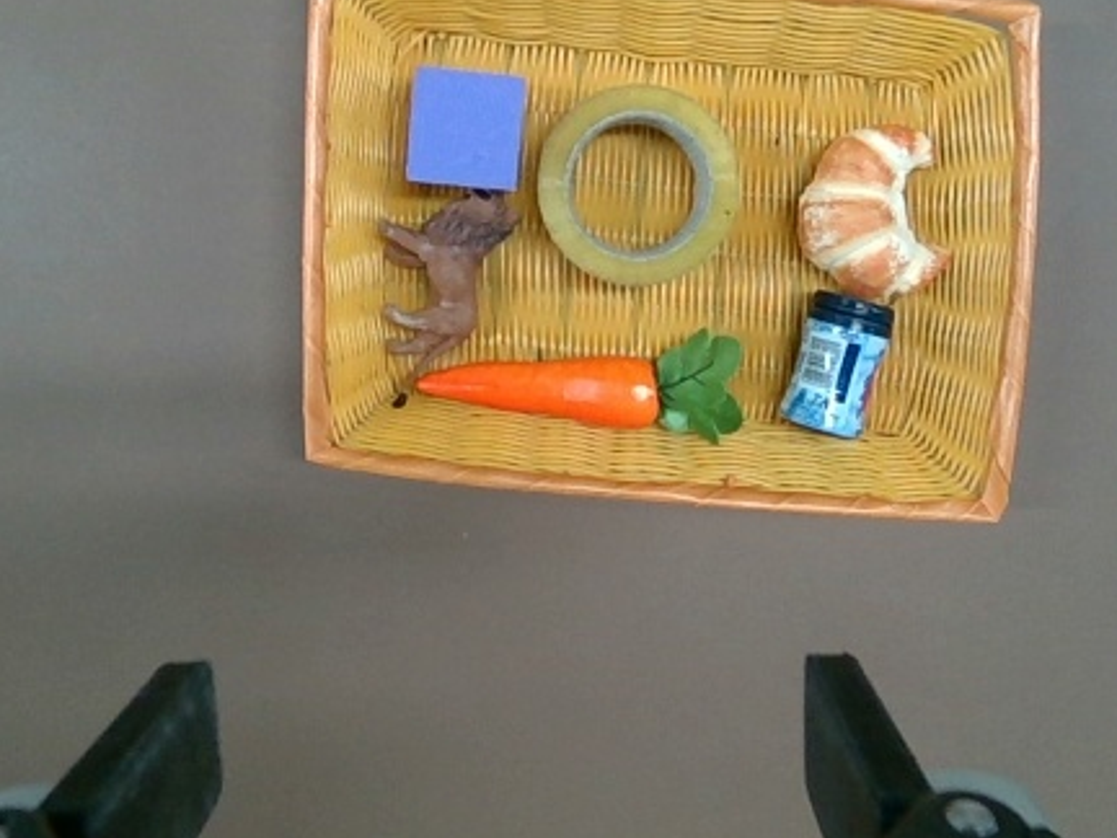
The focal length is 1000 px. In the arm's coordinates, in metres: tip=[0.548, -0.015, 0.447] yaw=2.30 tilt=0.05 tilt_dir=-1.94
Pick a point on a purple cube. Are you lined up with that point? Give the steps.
Purple cube: at (466, 130)
Where the gripper would land: (572, 361)
Offset right in the picture ≈ -0.053 m
Offset up in the picture ≈ 0.129 m
Picture right, in the arm's axes = (cos(yaw), sin(yaw)) = (cos(2.30), sin(2.30)) = (-0.666, 0.746)
Picture up, in the arm's axes = (-sin(yaw), cos(yaw)) = (-0.746, -0.666)
Move = offset right * picture right + offset up * picture up = -0.053 * (-0.666, 0.746) + 0.129 * (-0.746, -0.666) = (-0.061, -0.125) m
New position = tip + move = (0.548, -0.015) + (-0.061, -0.125) = (0.487, -0.140) m
Distance to move = sqrt((-0.061)^2 + (-0.125)^2) = 0.139 m
Lined up (within 0.02 m)? 0.139 >= 0.02, so no
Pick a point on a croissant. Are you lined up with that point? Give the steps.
Croissant: at (864, 215)
Where the gripper would land: (572, 361)
Offset right in the picture ≈ 0.164 m
Offset up in the picture ≈ 0.081 m
Picture right, in the arm's axes = (cos(yaw), sin(yaw)) = (cos(2.30), sin(2.30)) = (-0.666, 0.746)
Picture up, in the arm's axes = (-sin(yaw), cos(yaw)) = (-0.746, -0.666)
Move = offset right * picture right + offset up * picture up = 0.164 * (-0.666, 0.746) + 0.081 * (-0.746, -0.666) = (-0.170, 0.068) m
New position = tip + move = (0.548, -0.015) + (-0.170, 0.068) = (0.378, 0.053) m
Distance to move = sqrt((-0.170)^2 + 0.068^2) = 0.183 m
Lined up (within 0.02 m)? 0.183 >= 0.02, so no
